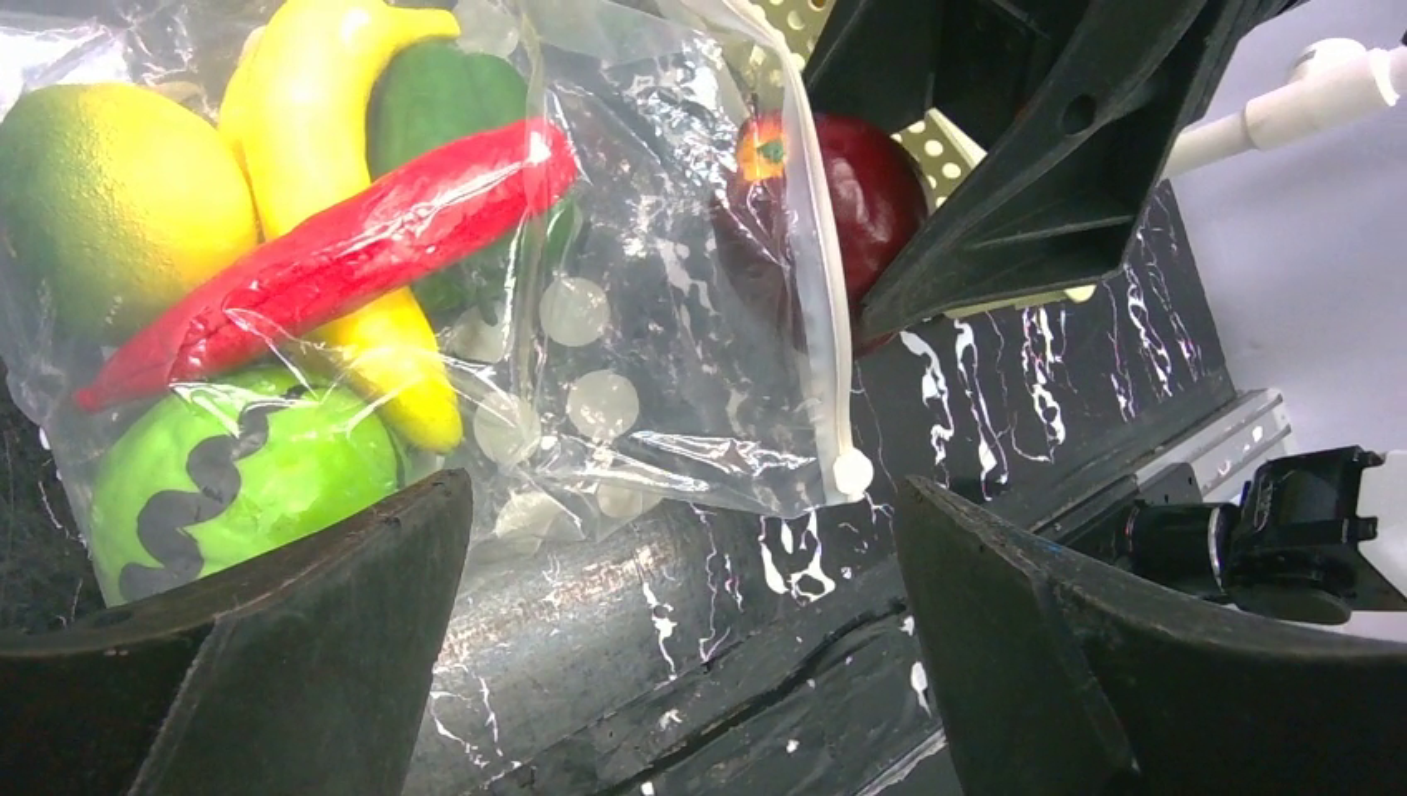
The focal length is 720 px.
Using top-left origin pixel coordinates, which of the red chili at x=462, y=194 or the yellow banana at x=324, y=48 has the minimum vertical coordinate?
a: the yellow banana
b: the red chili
a
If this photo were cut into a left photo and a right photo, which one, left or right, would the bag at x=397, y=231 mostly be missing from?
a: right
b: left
a
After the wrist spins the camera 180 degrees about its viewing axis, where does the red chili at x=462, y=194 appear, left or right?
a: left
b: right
b
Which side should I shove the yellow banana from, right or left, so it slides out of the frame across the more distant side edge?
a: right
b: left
b
